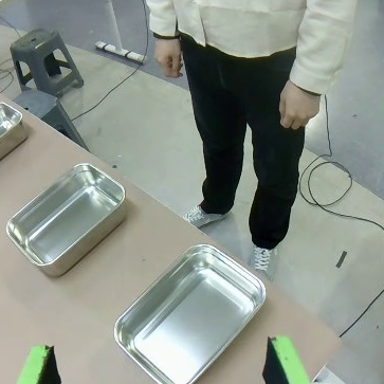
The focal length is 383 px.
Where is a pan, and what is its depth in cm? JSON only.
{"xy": [190, 315], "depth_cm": 53.2}
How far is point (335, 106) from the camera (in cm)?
191.8
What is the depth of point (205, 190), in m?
1.510
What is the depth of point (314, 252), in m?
1.488
